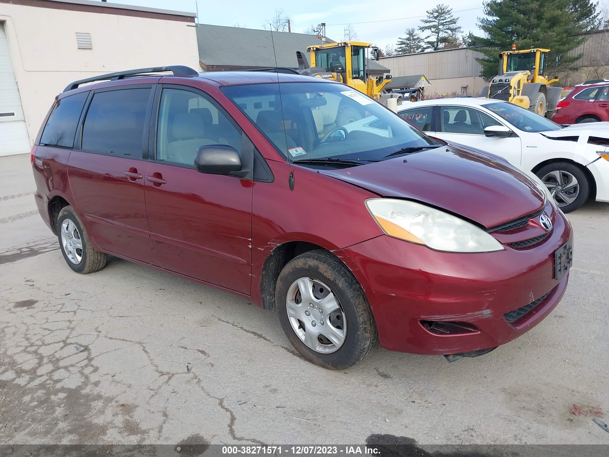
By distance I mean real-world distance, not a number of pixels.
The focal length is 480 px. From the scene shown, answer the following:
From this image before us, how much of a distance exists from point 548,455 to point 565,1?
42891 mm

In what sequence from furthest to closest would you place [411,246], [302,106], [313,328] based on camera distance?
[302,106], [313,328], [411,246]

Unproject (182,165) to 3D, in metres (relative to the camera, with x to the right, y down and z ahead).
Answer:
(-0.92, -0.48, 3.65)

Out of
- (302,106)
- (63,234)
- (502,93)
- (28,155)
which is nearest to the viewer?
(302,106)

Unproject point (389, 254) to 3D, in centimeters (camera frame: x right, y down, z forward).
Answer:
(46, 14, 260)

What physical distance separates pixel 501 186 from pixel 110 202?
10.6ft

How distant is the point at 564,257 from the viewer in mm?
2990

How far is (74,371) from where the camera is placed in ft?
10.7

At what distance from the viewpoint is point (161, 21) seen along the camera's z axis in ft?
78.8

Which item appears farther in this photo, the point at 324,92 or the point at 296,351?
the point at 324,92

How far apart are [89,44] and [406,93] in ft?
46.6

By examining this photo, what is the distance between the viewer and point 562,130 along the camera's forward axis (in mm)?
6934

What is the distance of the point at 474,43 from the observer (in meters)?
42.4

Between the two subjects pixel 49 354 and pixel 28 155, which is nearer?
pixel 49 354

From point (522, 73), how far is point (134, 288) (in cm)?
1557

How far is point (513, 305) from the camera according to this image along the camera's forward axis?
8.65 ft

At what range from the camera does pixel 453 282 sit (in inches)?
98.9

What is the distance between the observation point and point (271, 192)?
121 inches

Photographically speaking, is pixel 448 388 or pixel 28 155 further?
pixel 28 155

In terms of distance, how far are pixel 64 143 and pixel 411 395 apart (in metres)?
4.11

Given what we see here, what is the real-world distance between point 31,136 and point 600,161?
67.9 feet

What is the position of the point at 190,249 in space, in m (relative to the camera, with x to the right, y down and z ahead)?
(-0.87, 0.16, 3.67)

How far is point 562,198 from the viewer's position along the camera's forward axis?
6660 mm
